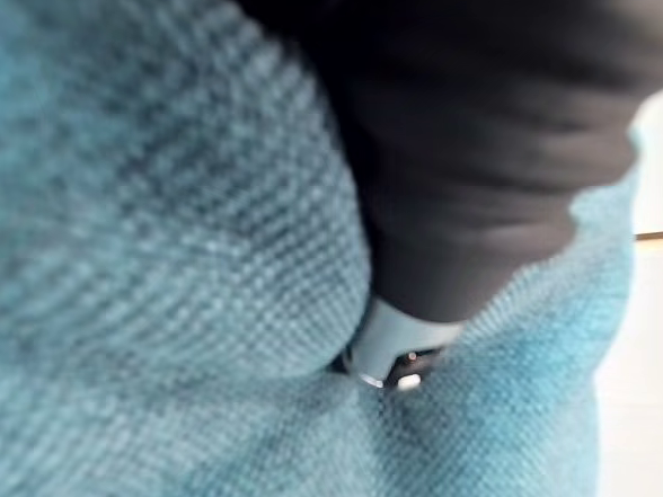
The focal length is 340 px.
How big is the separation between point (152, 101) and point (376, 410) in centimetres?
8.5

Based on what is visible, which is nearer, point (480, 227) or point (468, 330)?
point (480, 227)

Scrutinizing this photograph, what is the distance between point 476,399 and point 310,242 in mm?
61

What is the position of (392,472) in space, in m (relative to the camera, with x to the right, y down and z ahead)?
(0.016, 0.057, 0.086)

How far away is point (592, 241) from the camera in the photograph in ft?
0.29

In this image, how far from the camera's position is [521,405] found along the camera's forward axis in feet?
0.28

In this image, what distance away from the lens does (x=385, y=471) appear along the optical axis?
3.38 inches

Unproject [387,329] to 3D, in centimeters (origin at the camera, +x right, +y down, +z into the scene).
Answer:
(1.3, 1.9, 8.1)

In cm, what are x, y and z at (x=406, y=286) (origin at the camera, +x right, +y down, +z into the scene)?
(1.6, 0.8, 7.4)

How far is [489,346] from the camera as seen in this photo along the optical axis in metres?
0.09

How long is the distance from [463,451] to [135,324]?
8.0 centimetres

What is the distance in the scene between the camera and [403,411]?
0.293 feet

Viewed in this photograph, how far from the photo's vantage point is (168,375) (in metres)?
0.06

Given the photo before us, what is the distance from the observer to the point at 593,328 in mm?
89

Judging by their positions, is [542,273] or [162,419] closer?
[162,419]

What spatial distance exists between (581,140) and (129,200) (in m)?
0.07

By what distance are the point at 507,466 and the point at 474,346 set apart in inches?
1.16

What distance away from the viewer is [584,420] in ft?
0.32

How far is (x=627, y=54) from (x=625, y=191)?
0.07 m

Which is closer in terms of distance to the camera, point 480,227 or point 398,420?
point 480,227

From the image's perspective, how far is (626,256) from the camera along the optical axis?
0.09 metres
